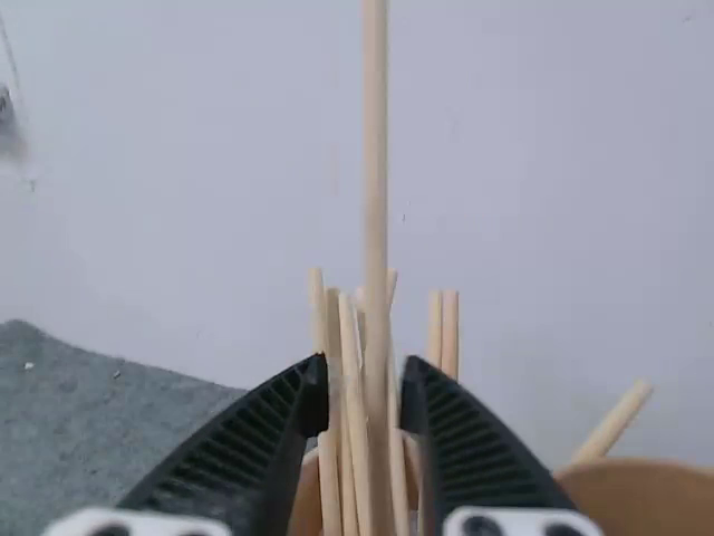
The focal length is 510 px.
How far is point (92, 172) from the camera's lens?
44.7 centimetres

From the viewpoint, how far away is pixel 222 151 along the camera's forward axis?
15.17 inches

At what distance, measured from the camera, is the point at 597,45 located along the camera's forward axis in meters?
0.27

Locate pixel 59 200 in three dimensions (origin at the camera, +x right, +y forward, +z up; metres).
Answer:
(-0.275, 0.478, 0.060)

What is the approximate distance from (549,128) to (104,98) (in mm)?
338

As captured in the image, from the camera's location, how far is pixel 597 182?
0.952ft

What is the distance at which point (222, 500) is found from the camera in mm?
81

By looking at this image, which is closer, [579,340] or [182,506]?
[182,506]

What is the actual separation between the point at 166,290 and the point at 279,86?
0.22 m

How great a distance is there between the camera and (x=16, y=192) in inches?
19.59

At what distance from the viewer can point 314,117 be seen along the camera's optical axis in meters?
0.34

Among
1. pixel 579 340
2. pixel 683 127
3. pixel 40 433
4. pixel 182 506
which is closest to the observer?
pixel 182 506

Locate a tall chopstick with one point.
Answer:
(374, 134)

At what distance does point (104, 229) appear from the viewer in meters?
0.47

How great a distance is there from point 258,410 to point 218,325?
0.37 m

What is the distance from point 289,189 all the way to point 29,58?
25.7 cm

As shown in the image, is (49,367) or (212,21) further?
(49,367)

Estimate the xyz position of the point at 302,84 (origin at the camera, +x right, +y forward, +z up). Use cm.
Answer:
(-3.3, 33.9, 12.0)
